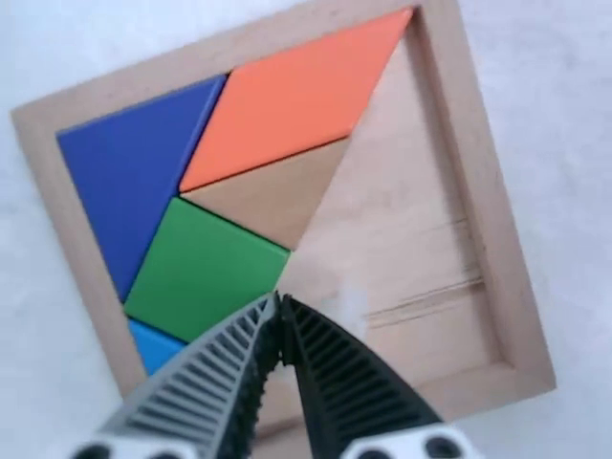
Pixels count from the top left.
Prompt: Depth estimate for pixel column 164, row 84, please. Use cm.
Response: 10.7 cm.

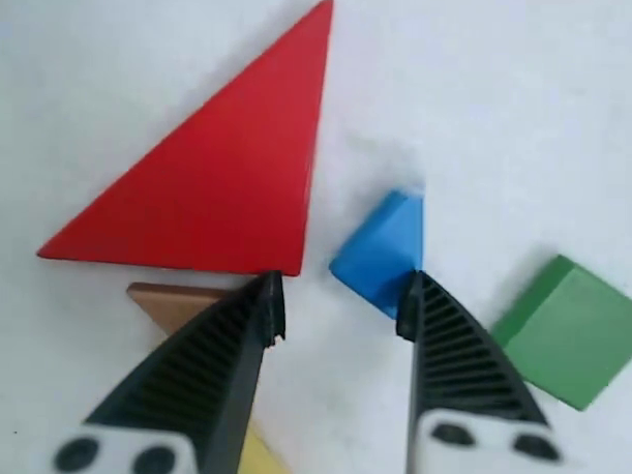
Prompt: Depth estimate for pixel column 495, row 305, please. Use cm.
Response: 14.0 cm.

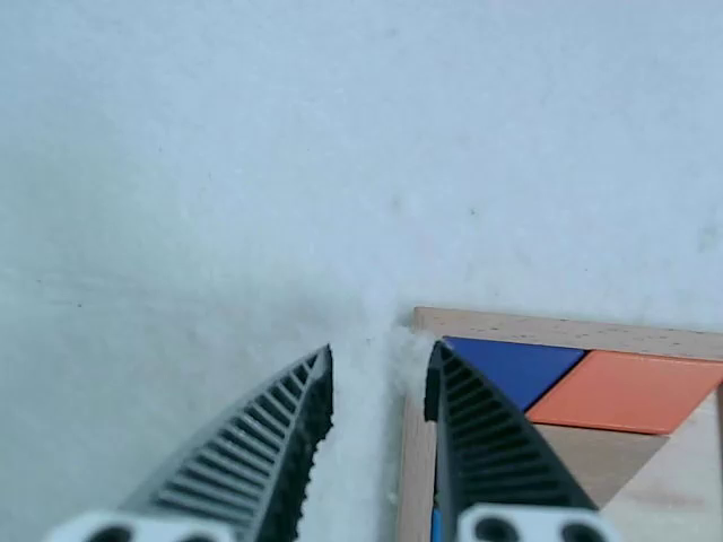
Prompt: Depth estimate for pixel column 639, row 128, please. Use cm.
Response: 18.3 cm.

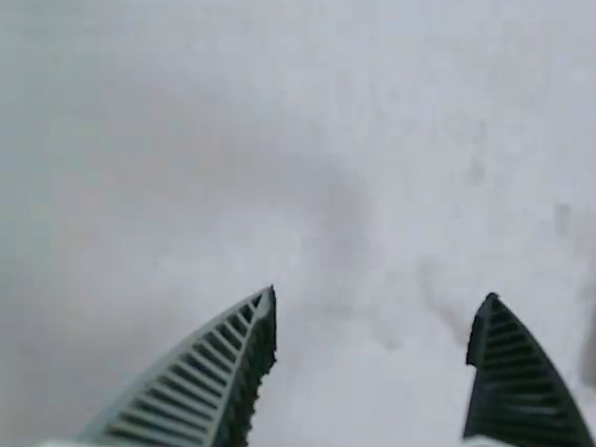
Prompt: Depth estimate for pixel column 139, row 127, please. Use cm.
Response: 15.3 cm.

